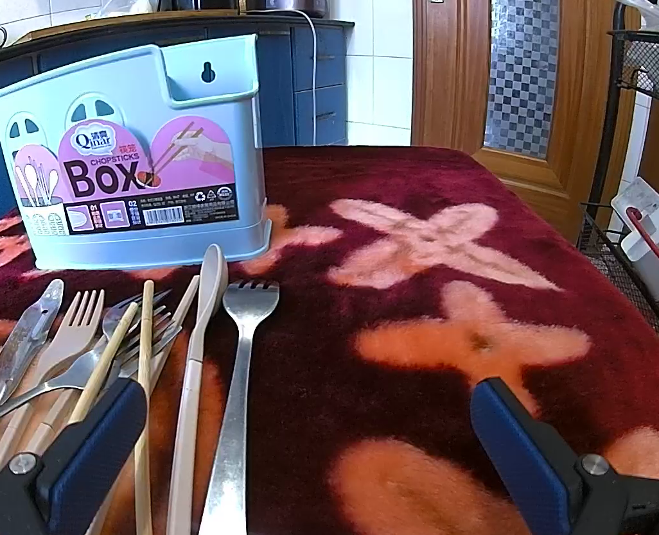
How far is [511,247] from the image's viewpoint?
258 mm

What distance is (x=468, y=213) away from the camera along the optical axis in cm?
30.5

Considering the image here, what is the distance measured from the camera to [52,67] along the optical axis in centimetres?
54.2

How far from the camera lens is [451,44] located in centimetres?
122.3

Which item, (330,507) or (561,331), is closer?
(330,507)

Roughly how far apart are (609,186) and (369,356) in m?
1.499

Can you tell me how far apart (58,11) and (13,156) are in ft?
3.777

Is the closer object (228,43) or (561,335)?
(561,335)

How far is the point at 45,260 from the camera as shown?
0.792ft

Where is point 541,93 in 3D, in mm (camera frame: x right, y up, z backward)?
(776, 624, -1176)

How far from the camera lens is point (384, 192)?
34.4cm

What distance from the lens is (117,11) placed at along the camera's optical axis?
0.839 m

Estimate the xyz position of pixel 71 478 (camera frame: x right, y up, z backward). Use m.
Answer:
(-0.051, -0.043, -0.058)

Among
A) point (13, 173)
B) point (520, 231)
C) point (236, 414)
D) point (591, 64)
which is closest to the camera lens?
point (236, 414)

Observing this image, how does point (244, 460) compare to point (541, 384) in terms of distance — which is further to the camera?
point (541, 384)

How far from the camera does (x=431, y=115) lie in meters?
1.402

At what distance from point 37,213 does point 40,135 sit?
2.34 inches

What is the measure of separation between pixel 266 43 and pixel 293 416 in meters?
1.189

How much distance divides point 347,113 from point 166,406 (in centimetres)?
163.4

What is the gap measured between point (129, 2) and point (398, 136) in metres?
1.146

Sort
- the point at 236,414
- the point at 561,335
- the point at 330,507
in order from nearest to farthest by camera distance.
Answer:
the point at 330,507
the point at 236,414
the point at 561,335

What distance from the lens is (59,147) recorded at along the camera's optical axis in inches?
7.74

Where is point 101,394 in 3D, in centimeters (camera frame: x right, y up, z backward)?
(-9.0, -5.1, -13.2)
